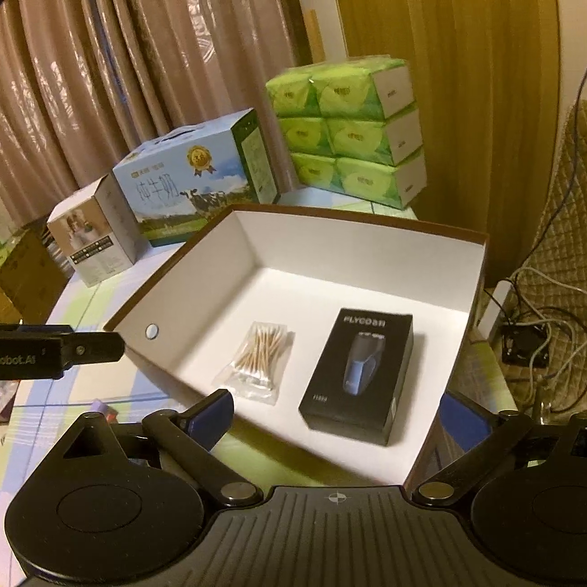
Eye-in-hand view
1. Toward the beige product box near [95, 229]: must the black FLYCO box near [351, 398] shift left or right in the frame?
left
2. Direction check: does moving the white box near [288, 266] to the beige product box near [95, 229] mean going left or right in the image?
left
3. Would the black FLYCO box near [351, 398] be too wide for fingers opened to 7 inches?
no
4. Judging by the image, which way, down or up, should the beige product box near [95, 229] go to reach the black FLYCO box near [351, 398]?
down
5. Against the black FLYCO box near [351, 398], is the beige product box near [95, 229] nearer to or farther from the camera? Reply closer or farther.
farther
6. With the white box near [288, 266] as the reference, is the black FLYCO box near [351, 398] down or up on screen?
down
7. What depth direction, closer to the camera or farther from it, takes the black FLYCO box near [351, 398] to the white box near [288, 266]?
farther
